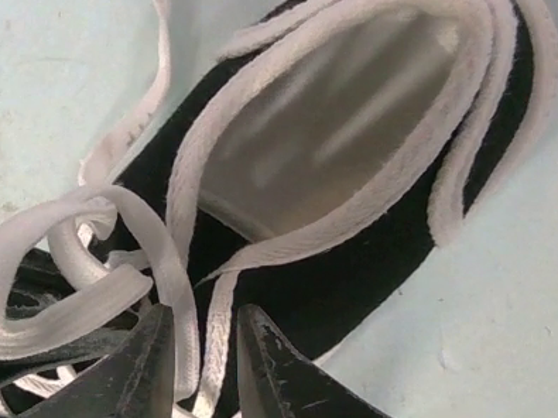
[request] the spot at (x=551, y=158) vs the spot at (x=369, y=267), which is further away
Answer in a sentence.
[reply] Ranking the spot at (x=551, y=158) and the spot at (x=369, y=267) by depth, the farther comes out as the spot at (x=551, y=158).
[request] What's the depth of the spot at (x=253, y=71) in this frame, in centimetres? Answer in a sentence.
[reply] Relative to the camera, the spot at (x=253, y=71) sits at a depth of 12.8 cm.
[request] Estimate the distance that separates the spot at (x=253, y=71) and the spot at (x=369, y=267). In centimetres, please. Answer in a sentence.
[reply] The segment joining the spot at (x=253, y=71) and the spot at (x=369, y=267) has a length of 5.2 cm.
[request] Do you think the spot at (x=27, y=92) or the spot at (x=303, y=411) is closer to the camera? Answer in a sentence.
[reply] Looking at the spot at (x=27, y=92) and the spot at (x=303, y=411), the camera sits closer to the spot at (x=303, y=411).
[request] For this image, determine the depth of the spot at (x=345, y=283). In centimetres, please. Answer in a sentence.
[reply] From the lens, the spot at (x=345, y=283) is about 14.4 cm away.
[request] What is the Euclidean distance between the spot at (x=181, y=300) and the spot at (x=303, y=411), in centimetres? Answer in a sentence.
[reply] The spot at (x=181, y=300) and the spot at (x=303, y=411) are 7.0 cm apart.
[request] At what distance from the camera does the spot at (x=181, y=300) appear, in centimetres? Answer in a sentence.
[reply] The range from the camera to the spot at (x=181, y=300) is 14.6 cm.
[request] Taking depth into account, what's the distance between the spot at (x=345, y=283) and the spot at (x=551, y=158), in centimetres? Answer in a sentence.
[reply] Measured in 3D, the distance from the spot at (x=345, y=283) to the spot at (x=551, y=158) is 8.5 cm.
